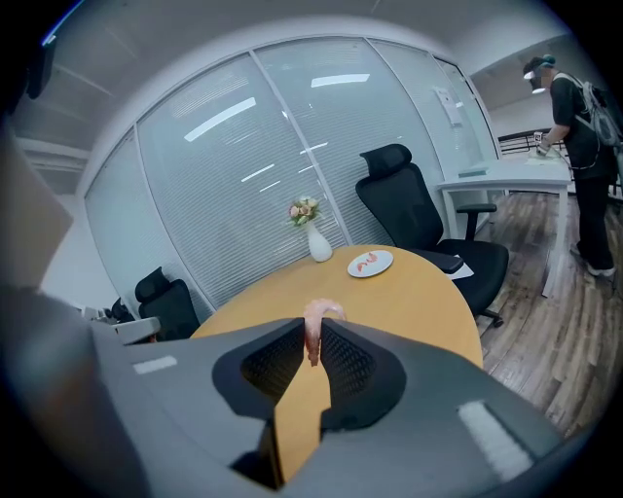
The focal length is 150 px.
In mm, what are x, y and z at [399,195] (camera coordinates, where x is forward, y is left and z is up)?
(759, -498, 297)

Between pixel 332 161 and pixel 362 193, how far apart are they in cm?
31.2

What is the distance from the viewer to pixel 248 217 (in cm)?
87.0

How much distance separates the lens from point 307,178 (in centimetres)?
86.7

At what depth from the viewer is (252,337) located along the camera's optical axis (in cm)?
6.4

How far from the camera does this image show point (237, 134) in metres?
0.742

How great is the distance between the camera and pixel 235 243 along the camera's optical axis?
89.1 cm

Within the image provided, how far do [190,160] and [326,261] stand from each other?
1.103 metres

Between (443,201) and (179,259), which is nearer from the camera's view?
(179,259)

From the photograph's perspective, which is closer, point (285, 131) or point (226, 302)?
point (285, 131)

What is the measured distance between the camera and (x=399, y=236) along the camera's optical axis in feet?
2.434

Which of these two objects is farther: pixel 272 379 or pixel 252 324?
pixel 252 324

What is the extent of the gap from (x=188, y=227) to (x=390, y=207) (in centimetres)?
129.1

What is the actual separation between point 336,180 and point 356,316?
82.3 cm

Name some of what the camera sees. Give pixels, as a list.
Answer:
- pink shrimp (318, 312)

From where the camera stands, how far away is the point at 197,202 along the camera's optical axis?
80.0cm

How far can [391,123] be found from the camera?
844 millimetres

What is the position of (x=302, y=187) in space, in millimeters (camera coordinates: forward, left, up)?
(874, 72, 372)
